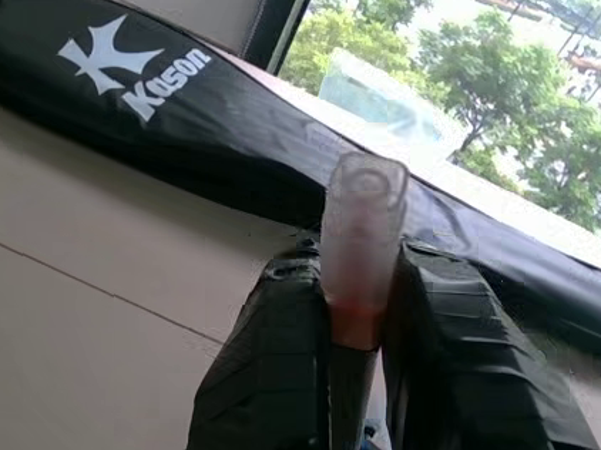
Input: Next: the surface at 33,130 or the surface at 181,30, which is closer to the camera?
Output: the surface at 33,130
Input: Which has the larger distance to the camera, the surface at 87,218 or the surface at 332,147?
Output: the surface at 332,147
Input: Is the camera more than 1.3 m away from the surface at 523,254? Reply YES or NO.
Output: NO
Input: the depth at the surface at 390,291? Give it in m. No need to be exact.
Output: 0.08 m
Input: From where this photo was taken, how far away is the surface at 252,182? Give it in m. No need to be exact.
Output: 0.44 m
